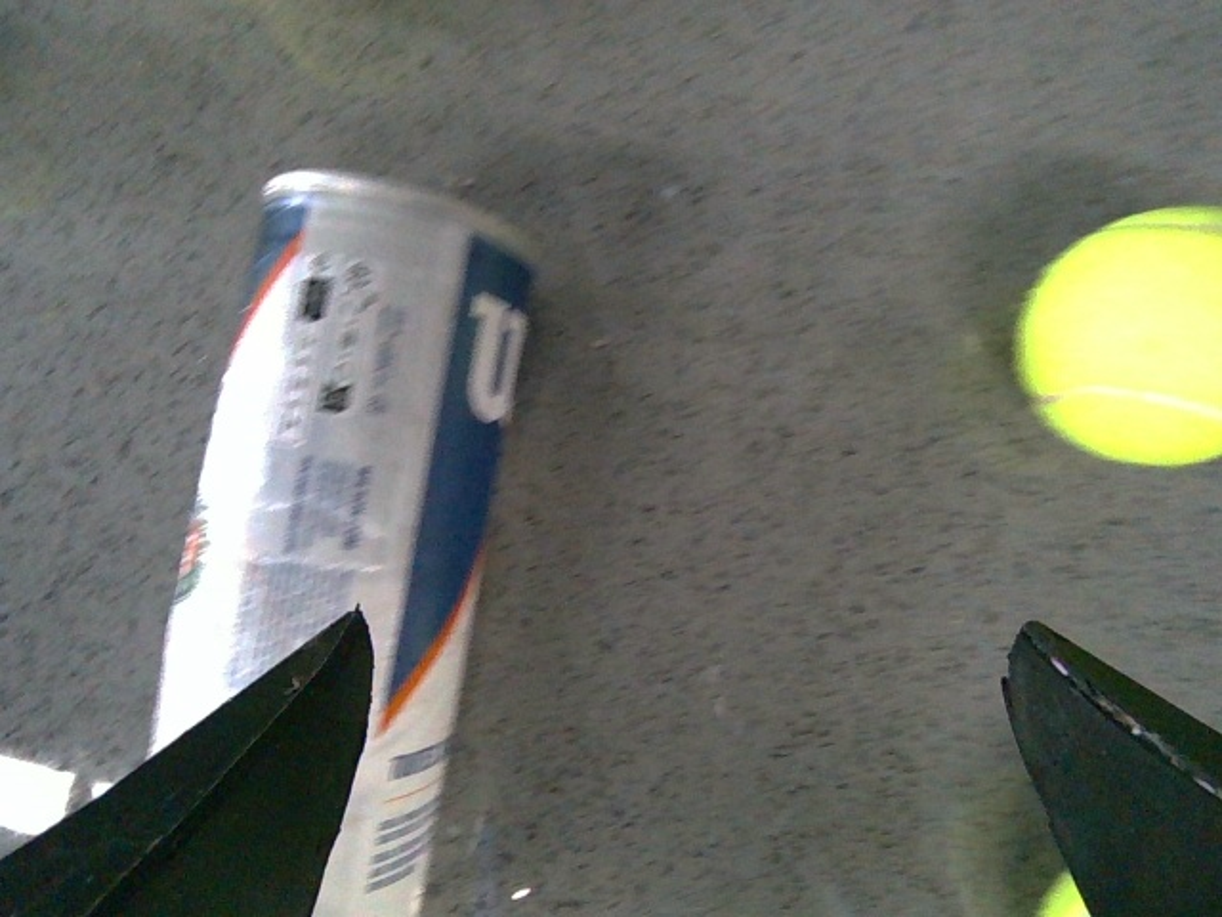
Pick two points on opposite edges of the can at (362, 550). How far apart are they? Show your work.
True size ≈ 7.3 cm
Edge pixels: (193, 519), (480, 572)
Size in pixels = √((480 − 193)² + (572 − 519)²) = 292 px
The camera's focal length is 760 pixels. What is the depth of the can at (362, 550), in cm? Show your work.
Depth = focal length × true size / size in pixels = 760 × 7.3 / 292 = 19.0 cm
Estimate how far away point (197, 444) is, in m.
0.262
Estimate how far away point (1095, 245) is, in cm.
19.6
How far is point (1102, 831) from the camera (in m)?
0.083
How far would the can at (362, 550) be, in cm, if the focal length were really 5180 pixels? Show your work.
Depth = focal length × true size / size in pixels = 5180 × 7.3 / 292 = 129.5 cm
